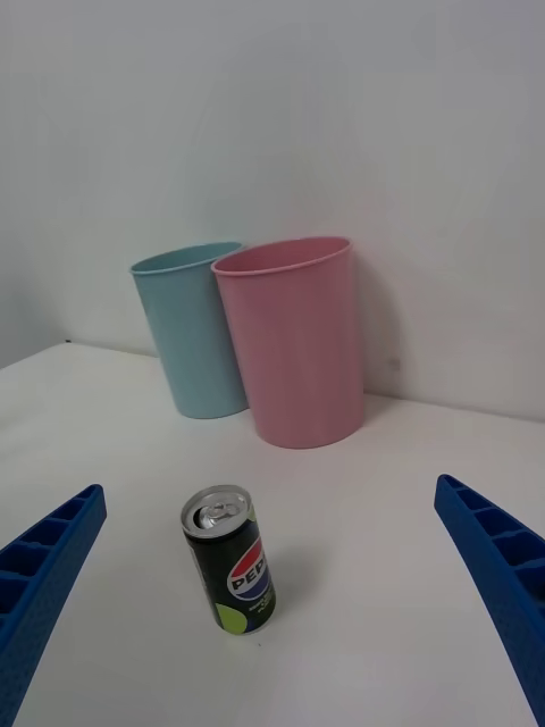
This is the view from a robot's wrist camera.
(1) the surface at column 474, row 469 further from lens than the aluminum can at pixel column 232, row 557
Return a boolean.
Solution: True
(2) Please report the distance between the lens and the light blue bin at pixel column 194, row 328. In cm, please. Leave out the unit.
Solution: 58
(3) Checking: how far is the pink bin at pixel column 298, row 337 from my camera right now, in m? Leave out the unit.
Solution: 0.48
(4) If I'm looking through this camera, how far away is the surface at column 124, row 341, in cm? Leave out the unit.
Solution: 98
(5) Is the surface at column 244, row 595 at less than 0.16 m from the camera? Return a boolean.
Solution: False
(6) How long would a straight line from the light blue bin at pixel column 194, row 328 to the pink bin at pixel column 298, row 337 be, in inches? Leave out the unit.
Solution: 7
